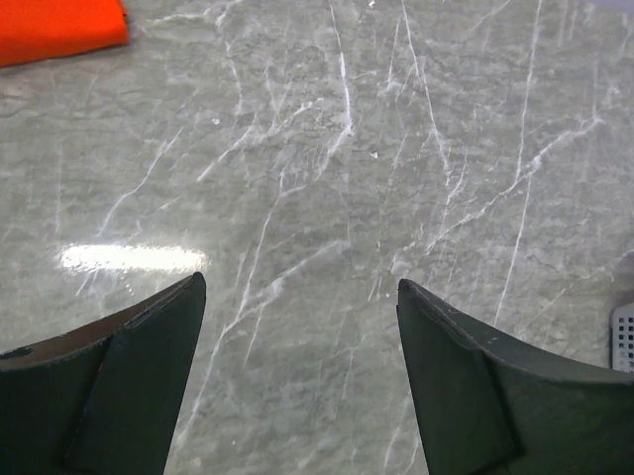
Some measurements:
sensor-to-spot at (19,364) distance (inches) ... 2.6
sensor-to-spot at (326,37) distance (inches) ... 17.8
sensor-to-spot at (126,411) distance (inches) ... 3.5
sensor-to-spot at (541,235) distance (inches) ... 19.2
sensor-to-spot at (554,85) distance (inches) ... 21.2
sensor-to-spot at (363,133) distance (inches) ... 17.4
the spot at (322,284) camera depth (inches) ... 15.8
